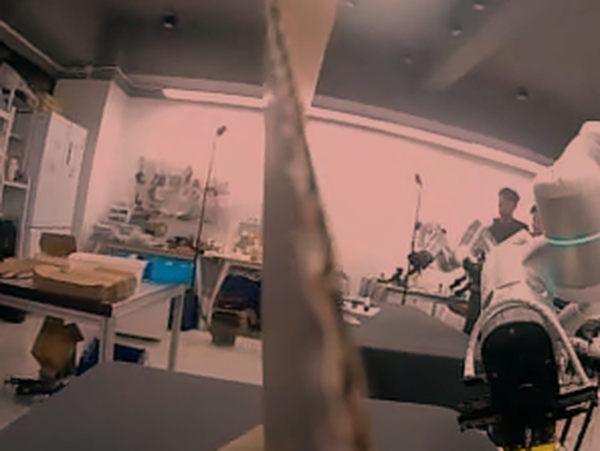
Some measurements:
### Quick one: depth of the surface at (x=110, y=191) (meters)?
about 4.64 meters

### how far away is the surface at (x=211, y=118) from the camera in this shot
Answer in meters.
about 4.90 meters

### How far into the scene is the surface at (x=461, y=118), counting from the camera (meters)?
about 4.84 meters

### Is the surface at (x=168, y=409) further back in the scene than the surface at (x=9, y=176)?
no

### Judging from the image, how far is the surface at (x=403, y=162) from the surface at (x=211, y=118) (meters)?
about 2.37 meters

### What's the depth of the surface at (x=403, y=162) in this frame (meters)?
about 5.10 meters

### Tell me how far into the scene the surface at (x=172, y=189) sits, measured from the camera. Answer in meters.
about 4.78 meters

